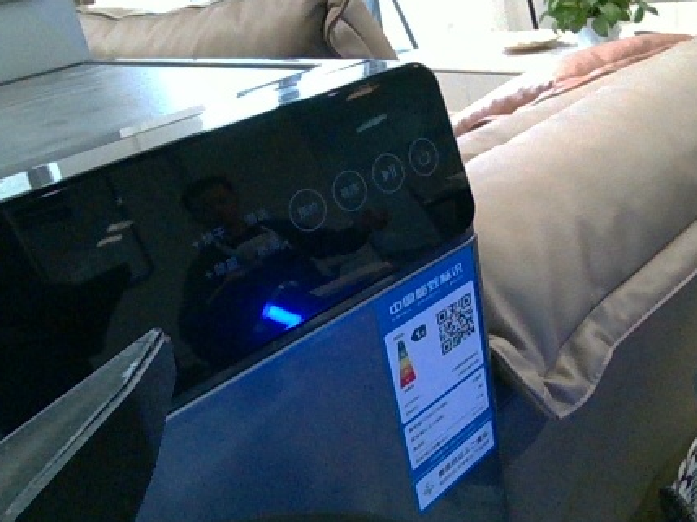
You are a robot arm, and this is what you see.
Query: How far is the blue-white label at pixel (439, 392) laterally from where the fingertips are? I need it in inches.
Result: 1.1 in right or so.
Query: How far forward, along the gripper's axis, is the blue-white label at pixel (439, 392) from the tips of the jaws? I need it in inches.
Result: 7.0 in along the approach axis.
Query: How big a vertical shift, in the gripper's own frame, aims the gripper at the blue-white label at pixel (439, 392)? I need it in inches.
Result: About 7.0 in down.
